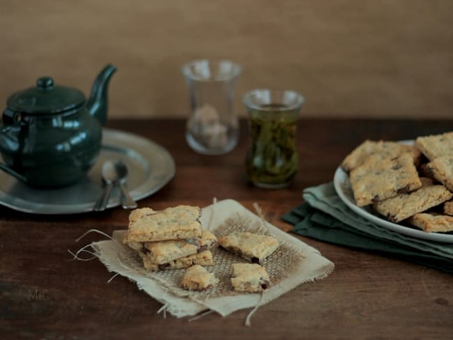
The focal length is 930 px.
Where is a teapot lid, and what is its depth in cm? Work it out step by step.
Pixel: (46, 98)
Edges: (7, 101), (84, 96)
Apparent size = √((84 - 7)² + (101 - 96)²) = 77 px
Physical size ≈ 7.1 cm
Depth = focal length · physical size / apparent size = 930 · 7.1 / 77 = 85.8 cm
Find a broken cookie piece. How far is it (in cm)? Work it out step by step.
Pixel: (249, 245)
Edges: (219, 241), (276, 249)
Apparent size = √((276 - 219)² + (249 - 241)²) = 58 px
Physical size ≈ 4.9 cm
Depth = focal length · physical size / apparent size = 930 · 4.9 / 58 = 78.6 cm
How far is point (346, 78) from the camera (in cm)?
112.9
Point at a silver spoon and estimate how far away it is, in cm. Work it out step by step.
Pixel: (107, 186)
Edges: (100, 210), (111, 161)
Apparent size = √((111 - 100)² + (210 - 161)²) = 50 px
Physical size ≈ 4.9 cm
Depth = focal length · physical size / apparent size = 930 · 4.9 / 50 = 91.1 cm
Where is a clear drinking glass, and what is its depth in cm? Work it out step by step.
Pixel: (272, 136)
Edges: (271, 187), (274, 90)
Apparent size = √((274 - 271)² + (187 - 90)²) = 97 px
Physical size ≈ 9.4 cm
Depth = focal length · physical size / apparent size = 930 · 9.4 / 97 = 90.1 cm
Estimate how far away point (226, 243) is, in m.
0.784
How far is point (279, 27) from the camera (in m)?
1.096
